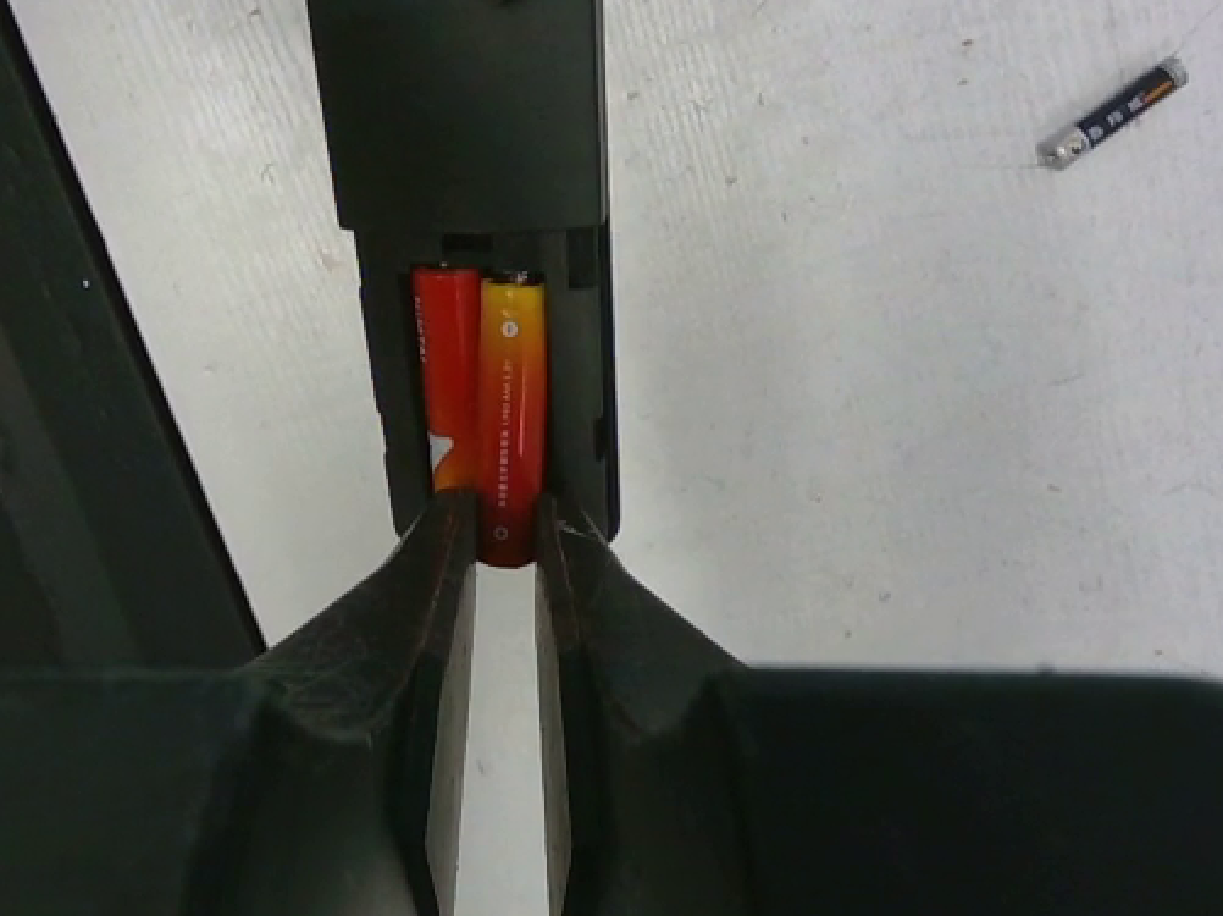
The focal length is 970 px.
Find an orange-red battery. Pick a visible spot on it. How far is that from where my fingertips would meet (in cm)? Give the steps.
Where the fingertips would meet: pixel (502, 514), depth ≈ 14.9 cm
Orange-red battery: pixel (513, 328), depth ≈ 13.5 cm
Forward = object depth - fingertip depth = 13.5 - 14.9 = -1.4 cm
Right of the fingertips ≈ 0.2 cm
Down from the fingertips ≈ -2.8 cm
Straight-line distance = √(forward² + right² + down²) = √((-1.4)² + 0.2² + (-2.8)²) = 3.1 cm
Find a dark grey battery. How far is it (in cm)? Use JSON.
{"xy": [1109, 116], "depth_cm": 27.8}
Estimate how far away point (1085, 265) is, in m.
0.296
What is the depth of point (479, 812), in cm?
34.1
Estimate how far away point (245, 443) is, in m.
0.318
